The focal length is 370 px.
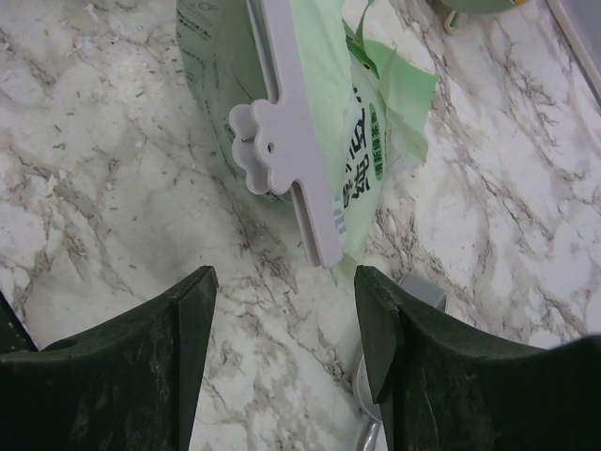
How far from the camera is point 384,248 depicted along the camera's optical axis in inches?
15.37

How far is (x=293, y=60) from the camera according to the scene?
181mm

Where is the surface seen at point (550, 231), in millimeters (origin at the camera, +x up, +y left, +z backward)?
(-5, -309, -456)

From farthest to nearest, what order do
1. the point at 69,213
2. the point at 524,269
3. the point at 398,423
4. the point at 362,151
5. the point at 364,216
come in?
the point at 524,269 > the point at 69,213 > the point at 364,216 > the point at 362,151 > the point at 398,423

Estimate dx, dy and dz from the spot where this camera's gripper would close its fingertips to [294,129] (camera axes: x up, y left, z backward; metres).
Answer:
(0.067, -0.003, -0.036)

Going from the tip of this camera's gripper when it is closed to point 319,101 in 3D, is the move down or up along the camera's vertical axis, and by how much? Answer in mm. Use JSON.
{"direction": "up", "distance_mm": 84}

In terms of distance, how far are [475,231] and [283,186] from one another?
32.2cm

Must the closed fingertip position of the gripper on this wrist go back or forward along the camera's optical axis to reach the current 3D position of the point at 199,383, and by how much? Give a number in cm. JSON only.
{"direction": "back", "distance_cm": 2.6}

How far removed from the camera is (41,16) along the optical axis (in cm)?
32.3

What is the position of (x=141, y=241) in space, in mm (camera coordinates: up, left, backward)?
(-13, 142, -326)

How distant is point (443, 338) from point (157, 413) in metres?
0.07

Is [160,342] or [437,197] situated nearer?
[160,342]

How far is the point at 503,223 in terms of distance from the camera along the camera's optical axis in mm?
437

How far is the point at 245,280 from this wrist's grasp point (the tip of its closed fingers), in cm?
20.6

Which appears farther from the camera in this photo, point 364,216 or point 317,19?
point 364,216

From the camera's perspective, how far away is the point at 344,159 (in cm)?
21.1

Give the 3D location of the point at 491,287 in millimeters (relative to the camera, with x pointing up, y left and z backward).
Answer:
(-70, -217, -422)

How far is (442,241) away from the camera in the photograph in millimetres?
411

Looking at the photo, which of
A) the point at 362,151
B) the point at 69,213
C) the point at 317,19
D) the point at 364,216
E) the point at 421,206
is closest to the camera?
the point at 317,19

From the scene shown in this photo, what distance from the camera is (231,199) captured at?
352 millimetres

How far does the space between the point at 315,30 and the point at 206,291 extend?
0.14 m

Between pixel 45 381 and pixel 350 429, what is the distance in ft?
1.20

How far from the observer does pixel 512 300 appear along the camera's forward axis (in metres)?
0.43

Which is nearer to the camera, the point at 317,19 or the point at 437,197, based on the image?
the point at 317,19

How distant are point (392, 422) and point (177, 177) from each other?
298 mm

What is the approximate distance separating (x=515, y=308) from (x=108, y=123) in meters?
0.47

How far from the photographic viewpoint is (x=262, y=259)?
13.93 inches
